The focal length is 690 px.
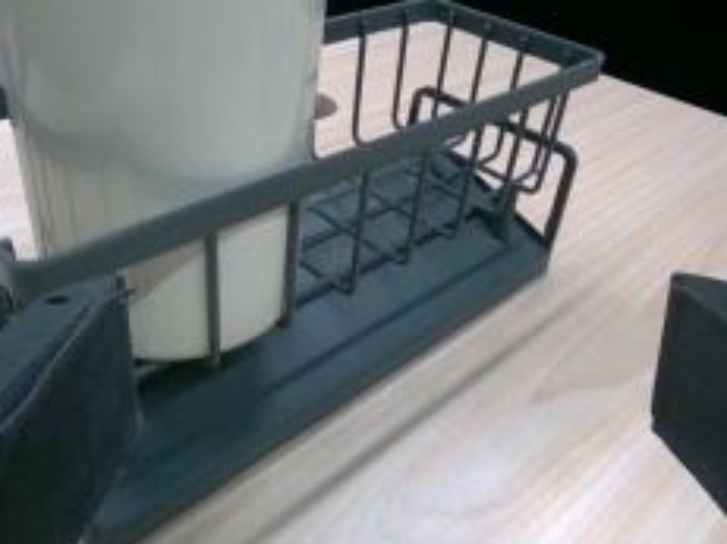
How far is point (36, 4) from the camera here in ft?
0.438

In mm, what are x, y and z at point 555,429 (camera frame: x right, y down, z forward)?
(68, 56, 247)

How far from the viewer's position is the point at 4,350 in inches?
2.81

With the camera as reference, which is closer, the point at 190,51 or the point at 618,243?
the point at 190,51

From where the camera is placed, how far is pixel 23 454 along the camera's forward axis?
65 mm

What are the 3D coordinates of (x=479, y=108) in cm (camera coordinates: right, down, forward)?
(3.7, -5.2, 21.8)

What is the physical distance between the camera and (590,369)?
10.78 inches

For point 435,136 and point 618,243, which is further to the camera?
point 618,243

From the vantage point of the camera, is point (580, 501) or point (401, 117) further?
point (401, 117)

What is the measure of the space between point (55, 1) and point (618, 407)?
22.6cm

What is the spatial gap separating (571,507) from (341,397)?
0.272 ft

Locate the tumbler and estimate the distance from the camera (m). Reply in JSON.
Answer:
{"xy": [162, 86], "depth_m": 0.142}

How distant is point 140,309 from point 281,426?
0.068 metres

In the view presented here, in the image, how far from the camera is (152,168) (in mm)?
152

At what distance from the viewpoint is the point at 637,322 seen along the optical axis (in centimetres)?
30.2

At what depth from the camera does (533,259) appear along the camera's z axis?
1.018ft

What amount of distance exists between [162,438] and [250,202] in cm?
8.6

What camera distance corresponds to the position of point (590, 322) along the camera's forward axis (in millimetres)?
298
